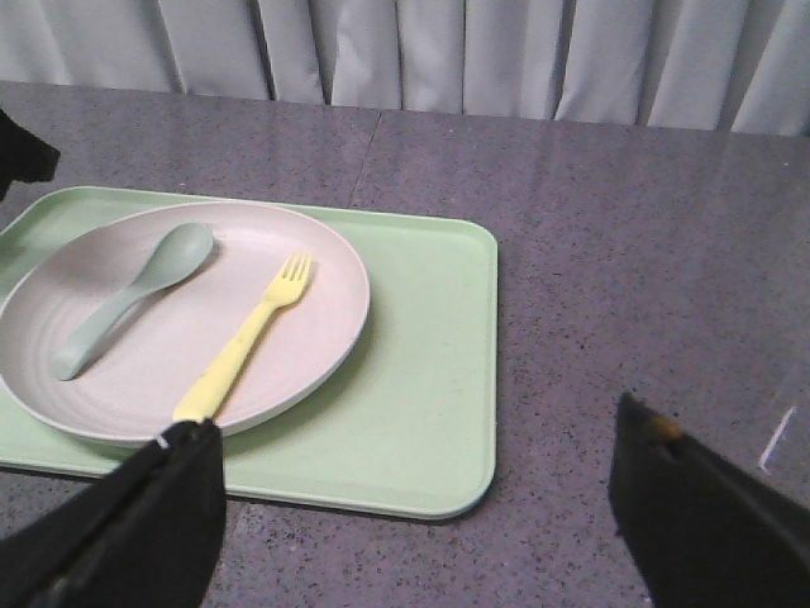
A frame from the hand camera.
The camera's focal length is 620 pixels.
To line up sideways with the cream-white plate @ (119, 404), should the gripper move to the left or to the right? Answer: Left
so is the light-green tray @ (395, 437) more than 0.3 m from the fingertips in a straight line or what? Yes or no? Answer: No
The gripper stays where it is. In which sideways direction in the picture should the spoon @ (184, 247) be moved to line up with it? Answer: Right
To drag the spoon @ (184, 247) across to the light-green tray @ (395, 437), does it go up or down in the image? Answer: Down
To put the spoon @ (184, 247) at the cream-white plate @ (119, 404), which way in the frame must it move? Answer with up or down. Answer: Down
